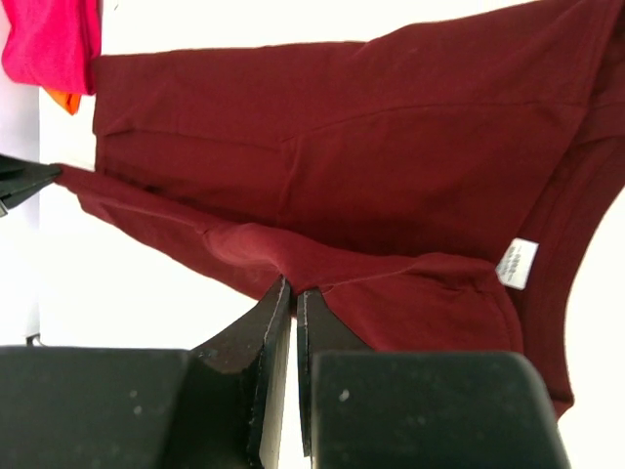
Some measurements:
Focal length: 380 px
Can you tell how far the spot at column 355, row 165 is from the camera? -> 12.0 in
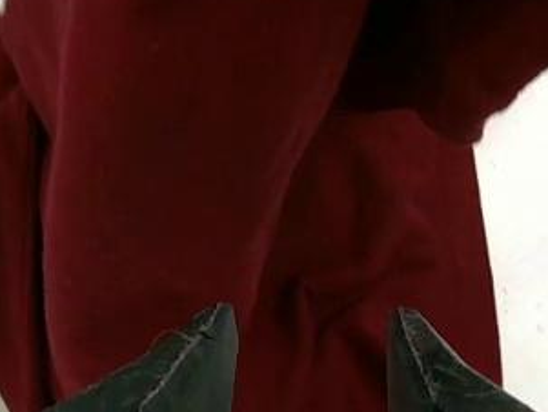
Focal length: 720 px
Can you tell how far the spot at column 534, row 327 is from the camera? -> 14.1 in
